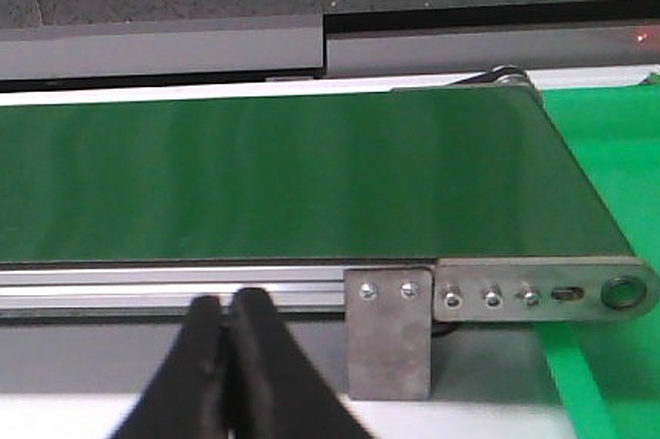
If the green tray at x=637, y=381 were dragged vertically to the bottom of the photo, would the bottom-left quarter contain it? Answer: no
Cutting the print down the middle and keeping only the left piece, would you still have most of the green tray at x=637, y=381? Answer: no
